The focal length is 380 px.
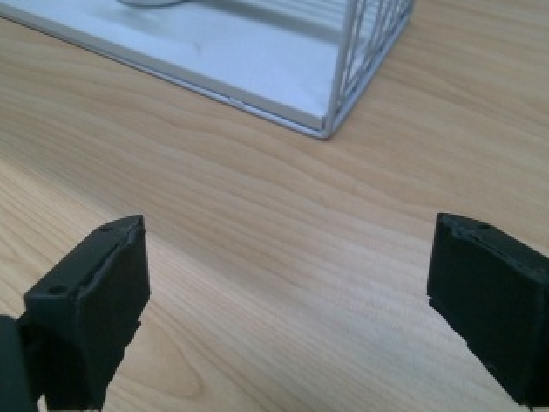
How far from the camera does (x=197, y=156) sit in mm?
208

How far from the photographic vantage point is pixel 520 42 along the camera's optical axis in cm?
28.4

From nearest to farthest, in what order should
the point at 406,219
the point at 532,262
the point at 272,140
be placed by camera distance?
the point at 532,262 → the point at 406,219 → the point at 272,140

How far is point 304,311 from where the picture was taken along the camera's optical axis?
160 mm

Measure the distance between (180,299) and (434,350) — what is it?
106 millimetres

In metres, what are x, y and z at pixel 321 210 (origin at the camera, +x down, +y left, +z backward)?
(0.002, -0.023, -0.190)

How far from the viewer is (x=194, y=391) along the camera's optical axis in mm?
140

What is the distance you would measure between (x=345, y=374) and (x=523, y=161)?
0.514 feet

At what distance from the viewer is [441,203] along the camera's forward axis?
195 millimetres

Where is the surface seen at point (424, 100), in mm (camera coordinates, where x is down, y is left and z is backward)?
(-66, -93, -242)

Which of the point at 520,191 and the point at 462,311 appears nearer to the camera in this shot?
the point at 462,311

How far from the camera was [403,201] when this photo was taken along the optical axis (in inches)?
7.69

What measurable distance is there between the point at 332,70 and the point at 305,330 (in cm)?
15.4

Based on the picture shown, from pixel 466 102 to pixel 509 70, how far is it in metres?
0.052

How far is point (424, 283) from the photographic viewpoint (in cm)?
16.9

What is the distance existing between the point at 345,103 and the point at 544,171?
0.113 metres

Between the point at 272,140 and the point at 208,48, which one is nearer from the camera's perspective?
the point at 272,140

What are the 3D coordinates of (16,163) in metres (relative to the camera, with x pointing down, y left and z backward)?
(-0.024, 0.142, -0.201)

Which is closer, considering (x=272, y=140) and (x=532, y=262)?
(x=532, y=262)

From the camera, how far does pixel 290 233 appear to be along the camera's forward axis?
18.2 centimetres

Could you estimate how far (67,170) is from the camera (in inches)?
7.85

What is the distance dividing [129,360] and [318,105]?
0.513ft

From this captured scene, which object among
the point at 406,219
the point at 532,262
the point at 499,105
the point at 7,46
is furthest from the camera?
the point at 7,46
